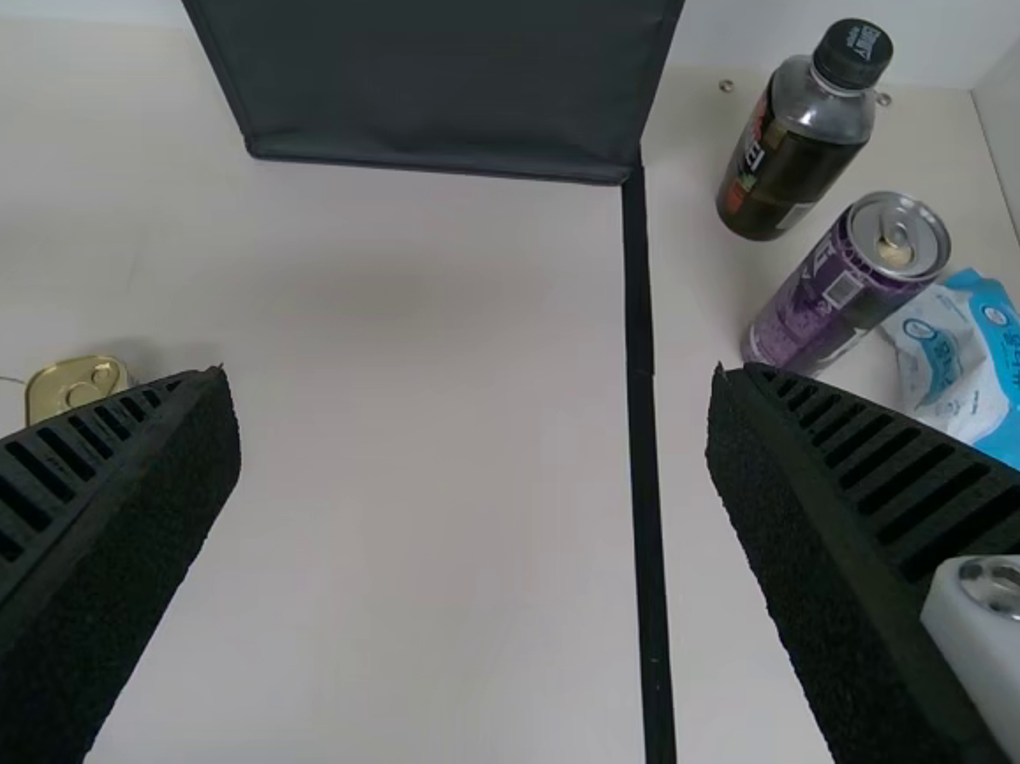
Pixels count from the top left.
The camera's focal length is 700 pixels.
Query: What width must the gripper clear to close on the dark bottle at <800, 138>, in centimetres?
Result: I'd say 7.0 cm.
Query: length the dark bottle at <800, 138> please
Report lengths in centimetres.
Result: I make the dark bottle at <800, 138> about 16.3 cm.
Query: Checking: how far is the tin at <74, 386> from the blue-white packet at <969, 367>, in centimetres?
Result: Approximately 53.9 cm.
